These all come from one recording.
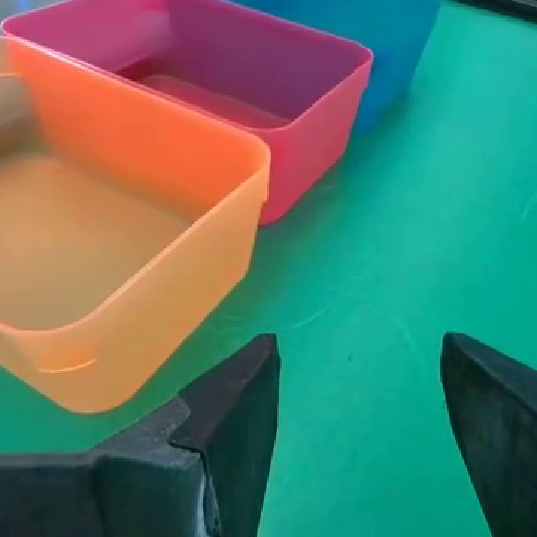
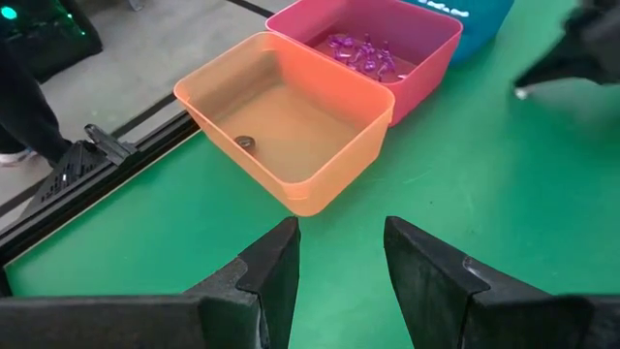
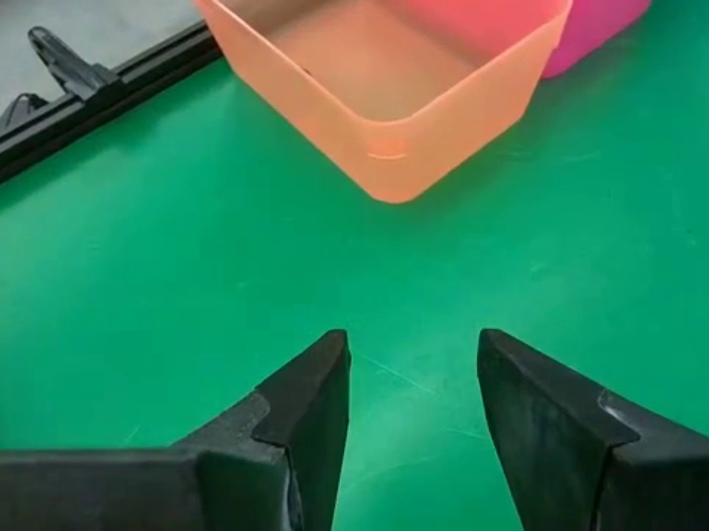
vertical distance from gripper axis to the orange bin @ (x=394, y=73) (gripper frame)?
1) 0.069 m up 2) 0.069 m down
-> 1) 0.069 m up
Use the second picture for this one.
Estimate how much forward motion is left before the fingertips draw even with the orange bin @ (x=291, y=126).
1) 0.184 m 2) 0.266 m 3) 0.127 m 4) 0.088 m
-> 2) 0.266 m
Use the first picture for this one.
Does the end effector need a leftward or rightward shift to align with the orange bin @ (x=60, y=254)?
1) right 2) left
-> 2) left
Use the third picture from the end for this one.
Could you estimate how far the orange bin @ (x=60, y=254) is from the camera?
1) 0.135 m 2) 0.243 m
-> 2) 0.243 m
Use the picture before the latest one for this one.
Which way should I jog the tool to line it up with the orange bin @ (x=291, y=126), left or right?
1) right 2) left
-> 2) left
